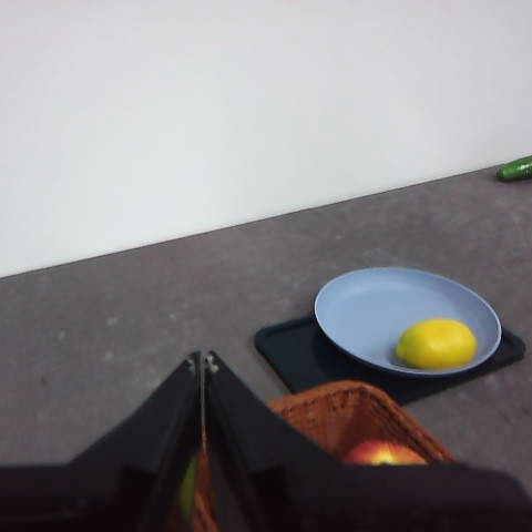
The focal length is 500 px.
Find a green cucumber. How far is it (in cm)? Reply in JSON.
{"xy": [525, 167], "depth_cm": 96.8}
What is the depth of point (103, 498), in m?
0.053
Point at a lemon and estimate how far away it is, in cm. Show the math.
Pixel: (438, 343)
Edge pixels: (436, 318), (436, 369)
Apparent size = 369 - 318 = 51 px
True size ≈ 5.4 cm
Depth = focal length · true size / apparent size = 500 · 5.4 / 51 = 52.9 cm
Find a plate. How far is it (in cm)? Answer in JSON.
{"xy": [371, 309], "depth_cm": 64.0}
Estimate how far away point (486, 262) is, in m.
0.735
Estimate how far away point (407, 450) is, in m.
0.369
